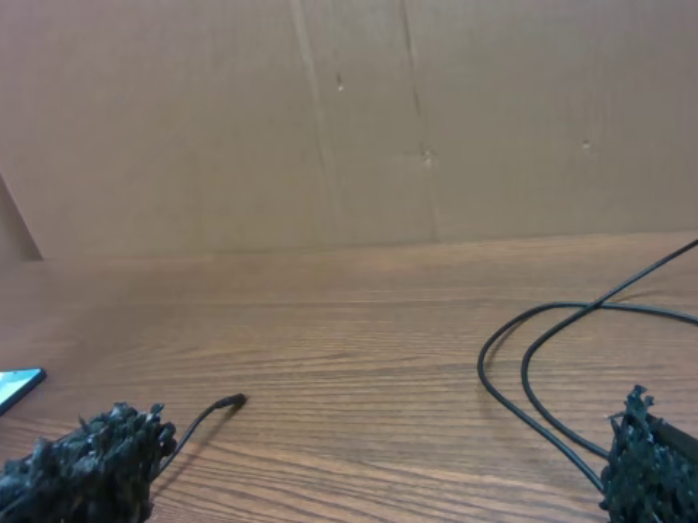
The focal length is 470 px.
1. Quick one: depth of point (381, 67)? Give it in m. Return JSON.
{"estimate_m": 0.580}
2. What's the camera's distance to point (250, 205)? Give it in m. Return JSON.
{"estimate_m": 0.746}
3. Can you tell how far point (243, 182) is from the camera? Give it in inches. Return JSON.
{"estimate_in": 28.8}
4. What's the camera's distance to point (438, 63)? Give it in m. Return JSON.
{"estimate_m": 0.553}
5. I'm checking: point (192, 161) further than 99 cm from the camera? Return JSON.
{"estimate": false}
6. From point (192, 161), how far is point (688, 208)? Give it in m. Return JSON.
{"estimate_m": 0.683}
